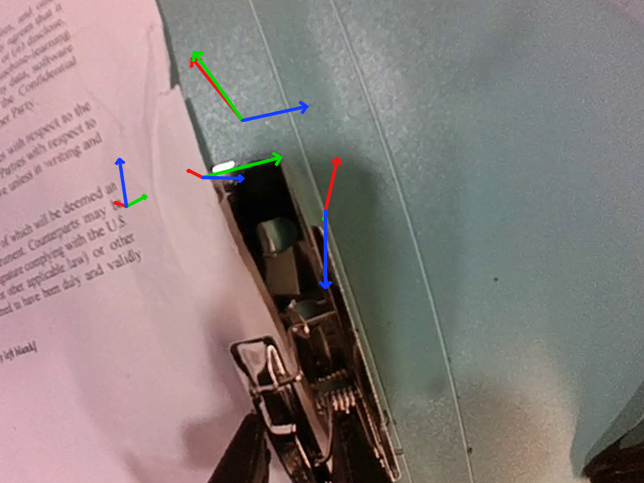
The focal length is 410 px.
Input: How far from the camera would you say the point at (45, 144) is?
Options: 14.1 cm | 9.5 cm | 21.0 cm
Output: 9.5 cm
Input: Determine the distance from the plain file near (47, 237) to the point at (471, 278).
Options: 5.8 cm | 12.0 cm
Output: 12.0 cm
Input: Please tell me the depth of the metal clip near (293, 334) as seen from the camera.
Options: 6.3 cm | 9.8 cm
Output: 9.8 cm
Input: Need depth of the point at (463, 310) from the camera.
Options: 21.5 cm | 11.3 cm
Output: 11.3 cm
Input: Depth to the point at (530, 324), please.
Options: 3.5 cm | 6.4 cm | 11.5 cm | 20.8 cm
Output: 11.5 cm
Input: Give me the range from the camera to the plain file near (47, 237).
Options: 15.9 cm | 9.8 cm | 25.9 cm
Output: 9.8 cm
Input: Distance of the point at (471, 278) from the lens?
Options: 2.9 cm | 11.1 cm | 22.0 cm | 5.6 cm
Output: 11.1 cm
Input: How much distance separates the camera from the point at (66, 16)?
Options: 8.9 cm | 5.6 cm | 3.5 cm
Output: 8.9 cm
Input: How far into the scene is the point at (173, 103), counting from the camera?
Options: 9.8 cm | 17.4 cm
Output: 9.8 cm
